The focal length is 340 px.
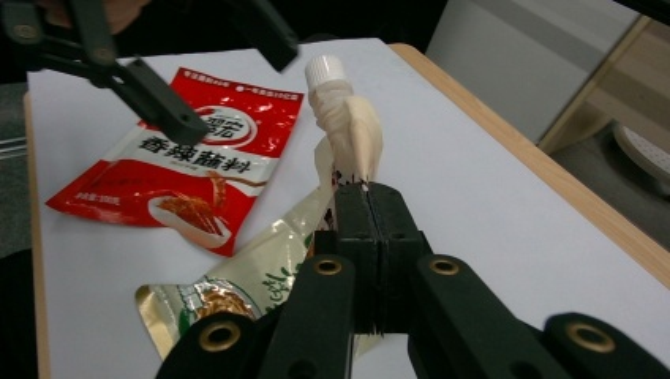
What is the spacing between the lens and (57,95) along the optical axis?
36.9cm

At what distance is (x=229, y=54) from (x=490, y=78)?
1323 millimetres

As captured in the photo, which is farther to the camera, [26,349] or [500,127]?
[500,127]

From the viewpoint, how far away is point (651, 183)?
59.93 inches

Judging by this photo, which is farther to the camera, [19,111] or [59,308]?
[19,111]

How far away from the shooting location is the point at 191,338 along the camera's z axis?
0.056 m

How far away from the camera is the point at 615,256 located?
356 millimetres

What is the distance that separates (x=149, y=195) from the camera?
281mm

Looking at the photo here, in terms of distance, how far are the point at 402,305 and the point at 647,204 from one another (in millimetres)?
1861

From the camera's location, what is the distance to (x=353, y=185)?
0.115 metres

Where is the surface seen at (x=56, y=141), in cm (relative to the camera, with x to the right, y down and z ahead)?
(-26.8, -4.7, 32.8)

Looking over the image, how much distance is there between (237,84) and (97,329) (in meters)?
0.295

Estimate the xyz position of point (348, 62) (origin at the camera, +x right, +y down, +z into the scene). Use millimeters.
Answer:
(23, -198, 530)

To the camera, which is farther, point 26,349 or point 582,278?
point 582,278

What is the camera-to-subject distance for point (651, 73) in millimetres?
1083

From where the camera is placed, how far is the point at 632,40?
1.086m

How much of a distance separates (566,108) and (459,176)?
3.900 feet
